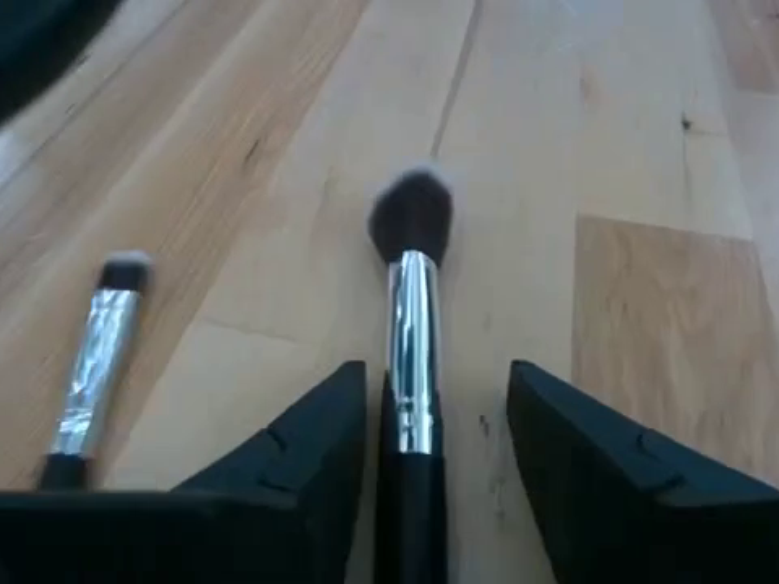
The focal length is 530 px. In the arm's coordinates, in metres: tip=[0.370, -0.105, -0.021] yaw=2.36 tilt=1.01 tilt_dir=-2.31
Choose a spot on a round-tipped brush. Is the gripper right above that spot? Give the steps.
Round-tipped brush: at (409, 347)
Where the gripper would land: (441, 388)
Offset right in the image ≈ -0.006 m
Offset up in the image ≈ 0.001 m
Image right, in the arm's axes = (cos(yaw), sin(yaw)) = (cos(2.36), sin(2.36)) = (-0.710, 0.704)
Image up, in the arm's axes = (-sin(yaw), cos(yaw)) = (-0.704, -0.710)
Move = offset right × image right + offset up × image up = -0.006 × (-0.710, 0.704) + 0.001 × (-0.704, -0.710) = (0.004, -0.005) m
New position = tip + move = (0.370, -0.105) + (0.004, -0.005) = (0.374, -0.110) m
Length of the move = √(0.004² + (-0.005)²) = 0.006 m
Lined up (within 0.02 m)? 0.006 < 0.02, so yes
